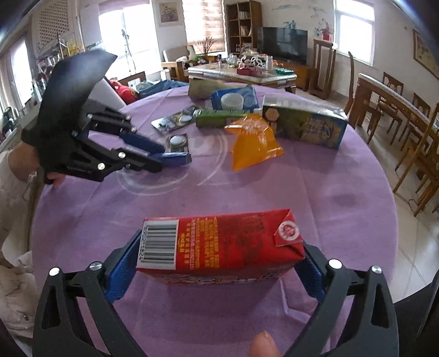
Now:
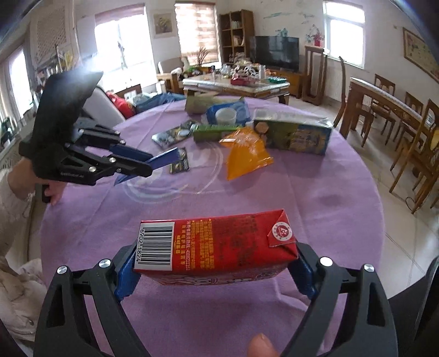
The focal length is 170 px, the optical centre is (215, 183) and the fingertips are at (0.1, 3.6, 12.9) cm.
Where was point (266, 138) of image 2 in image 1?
[276, 127]
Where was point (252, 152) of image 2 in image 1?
[260, 141]
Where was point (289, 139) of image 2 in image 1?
[301, 129]
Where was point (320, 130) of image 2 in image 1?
[335, 121]
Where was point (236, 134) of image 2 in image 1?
[243, 121]
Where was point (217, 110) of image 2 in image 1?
[222, 95]
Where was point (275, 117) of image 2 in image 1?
[286, 105]
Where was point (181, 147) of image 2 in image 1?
[182, 133]
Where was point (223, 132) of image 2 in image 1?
[228, 118]
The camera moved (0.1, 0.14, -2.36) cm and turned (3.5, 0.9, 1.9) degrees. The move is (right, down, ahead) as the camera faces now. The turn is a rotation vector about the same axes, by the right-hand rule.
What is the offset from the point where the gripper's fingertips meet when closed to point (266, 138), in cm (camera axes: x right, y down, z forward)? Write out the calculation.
In image 1: (276, 127)
Lens distortion: small
Corrected for the turn = (276, 127) rotated by (-3.5, -0.9, -1.9) degrees = (270, 137)
Disparity in x = 270 - 266 = 4 px, too small to triangulate
Estimated depth ≈ 24.2 cm
Right of the camera ≈ 7.7 cm
Down from the camera ≈ -6.8 cm
Offset = (right, down, depth) - fingertips = (7.7, -6.8, 24.2) - (0.1, 3.6, 12.9) = (7.6, -10.4, 11.3) cm
If I closed now, would that point be between the fingertips? no
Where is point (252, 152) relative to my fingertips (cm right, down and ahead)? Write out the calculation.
In image 1: (260, 141)
Lens distortion: small
Corrected for the turn = (260, 141) rotated by (-3.5, -0.9, -1.9) degrees = (255, 151)
Disparity in x = 255 - 252 = 3 px, too small to triangulate
Estimated depth ≈ 22.0 cm
Right of the camera = (x - centre x) · depth / focal length = (252 - 215) · 22.0 / 170 = 4.8 cm
Down from the camera = (y - centre y) · depth / focal length = (152 - 183) · 22.0 / 170 = -4.0 cm
Offset = (right, down, depth) - fingertips = (4.8, -4.0, 22.0) - (0.1, 3.6, 12.9) = (4.7, -7.6, 9.1) cm
If I closed now, would that point be between the fingertips? no
